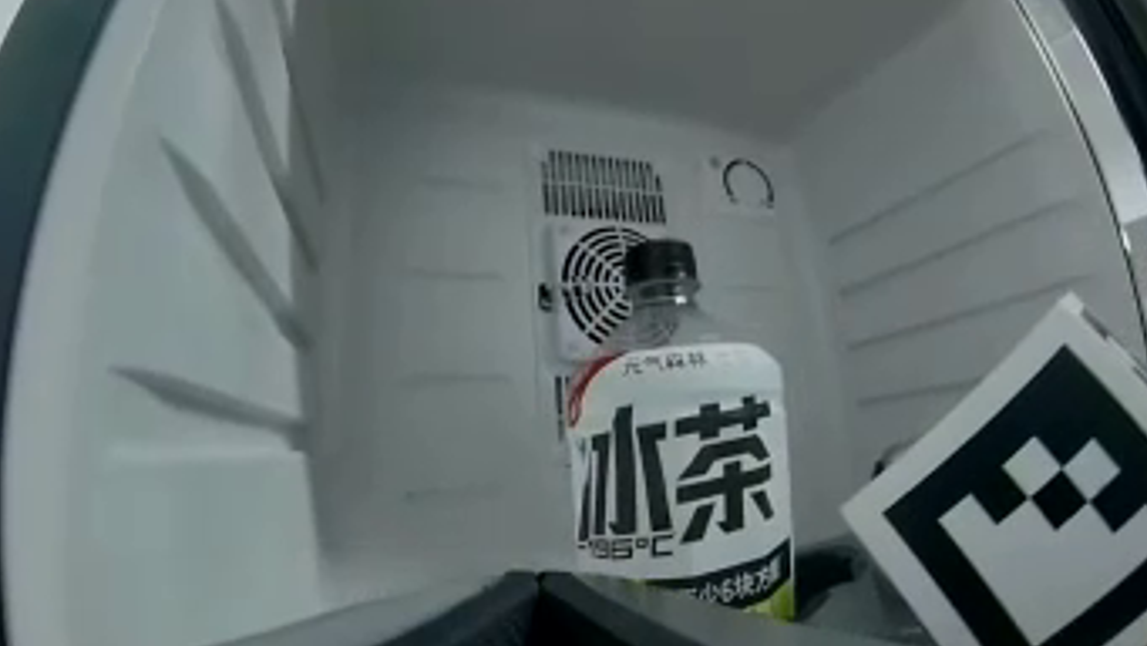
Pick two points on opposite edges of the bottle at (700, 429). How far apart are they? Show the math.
True size ≈ 7.5 cm
Edges: (571, 436), (786, 425)
Size in pixels = sqrt((786 - 571)^2 + (436 - 425)^2) = 215 px
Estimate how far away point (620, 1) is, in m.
0.252
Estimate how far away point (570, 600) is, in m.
0.094
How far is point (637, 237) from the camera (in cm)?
31.9
